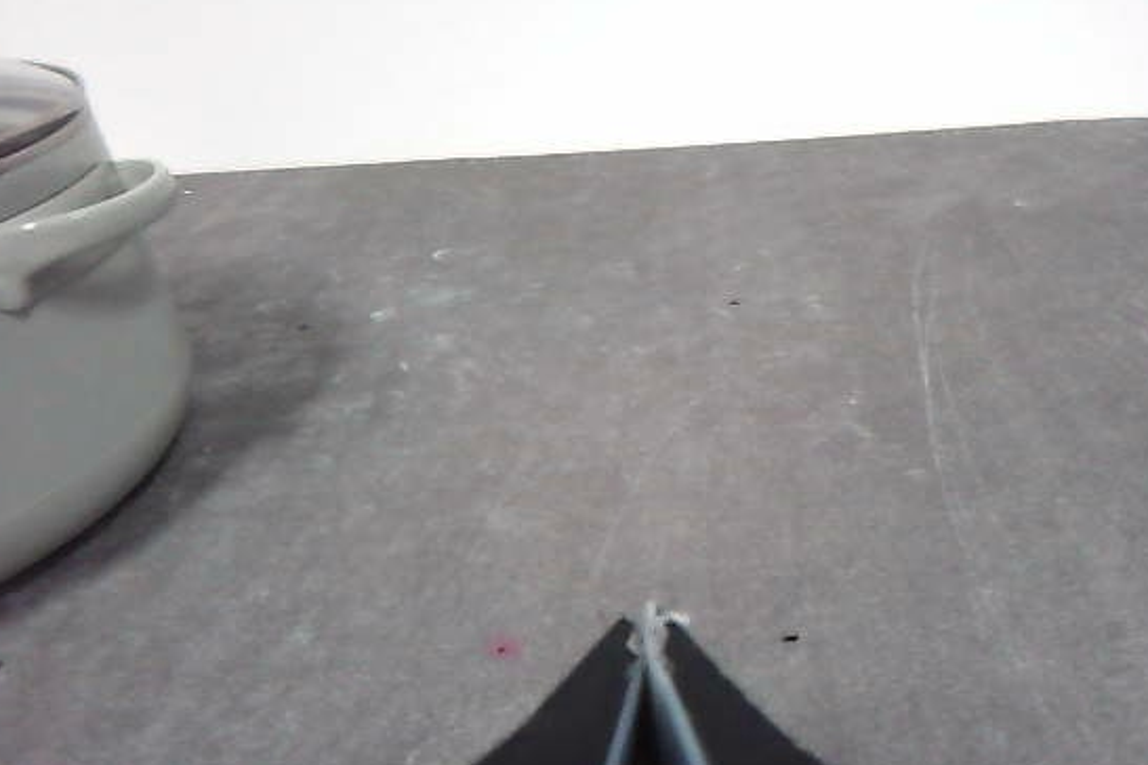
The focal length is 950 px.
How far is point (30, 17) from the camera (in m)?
0.66
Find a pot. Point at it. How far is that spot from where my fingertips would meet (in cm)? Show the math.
Where the fingertips would meet: pixel (655, 638), depth ≈ 13.4 cm
Pot: pixel (80, 354), depth ≈ 31.8 cm
Ahead = object depth − fingertip depth = 31.8 − 13.4 = 18.4 cm
Right of the fingertips ≈ -19.2 cm
Down from the fingertips ≈ -6.0 cm
Straight-line distance = √(ahead² + right² + down²) = √(18.4² + (-19.2)² + (-6.0)²) = 27.3 cm
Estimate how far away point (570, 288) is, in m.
0.52
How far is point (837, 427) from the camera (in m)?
0.39
